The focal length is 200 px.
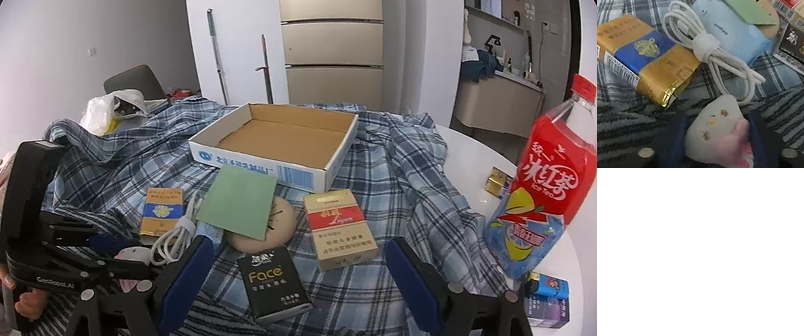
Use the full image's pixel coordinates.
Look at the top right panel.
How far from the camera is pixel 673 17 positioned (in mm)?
177

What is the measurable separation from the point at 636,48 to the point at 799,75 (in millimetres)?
167

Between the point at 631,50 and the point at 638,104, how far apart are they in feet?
0.139

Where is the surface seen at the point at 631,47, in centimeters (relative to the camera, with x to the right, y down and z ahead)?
(-5.3, -2.6, 14.2)

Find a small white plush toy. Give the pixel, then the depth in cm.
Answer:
(714, 133), 10.4 cm

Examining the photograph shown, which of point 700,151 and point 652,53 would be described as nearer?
point 700,151

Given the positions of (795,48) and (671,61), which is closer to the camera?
(671,61)

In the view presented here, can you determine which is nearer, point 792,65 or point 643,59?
point 643,59

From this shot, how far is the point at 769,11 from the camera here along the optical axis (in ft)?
0.692

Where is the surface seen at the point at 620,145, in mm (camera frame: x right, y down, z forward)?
(-48, 38, 109)

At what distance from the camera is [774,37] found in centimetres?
20.2

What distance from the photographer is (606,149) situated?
10.4 cm

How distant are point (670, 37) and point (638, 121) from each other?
9.4 cm

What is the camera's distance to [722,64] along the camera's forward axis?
0.149 m

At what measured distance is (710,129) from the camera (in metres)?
0.106

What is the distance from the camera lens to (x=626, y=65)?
13.1cm

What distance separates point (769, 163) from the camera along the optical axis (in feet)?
0.237

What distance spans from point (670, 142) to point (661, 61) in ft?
0.242
